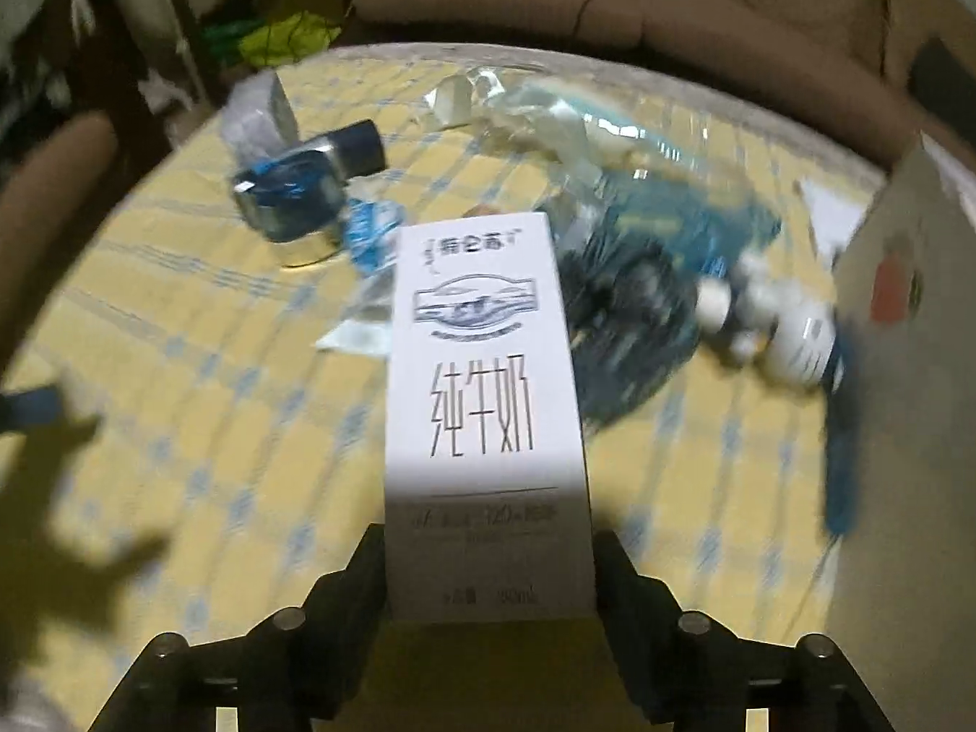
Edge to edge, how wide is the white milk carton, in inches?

Approximately 2 inches.

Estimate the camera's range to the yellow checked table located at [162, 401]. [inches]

Approximately 7 inches.

